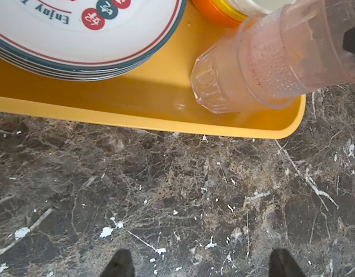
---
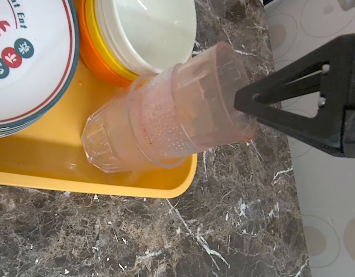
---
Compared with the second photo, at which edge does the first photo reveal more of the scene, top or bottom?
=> Bottom
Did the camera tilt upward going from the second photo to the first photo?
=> No
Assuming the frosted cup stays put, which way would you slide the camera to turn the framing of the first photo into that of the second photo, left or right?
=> Right
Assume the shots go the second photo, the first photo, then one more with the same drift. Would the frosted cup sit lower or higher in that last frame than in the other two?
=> Higher
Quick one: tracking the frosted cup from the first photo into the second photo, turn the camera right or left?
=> Left
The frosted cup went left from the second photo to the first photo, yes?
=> No
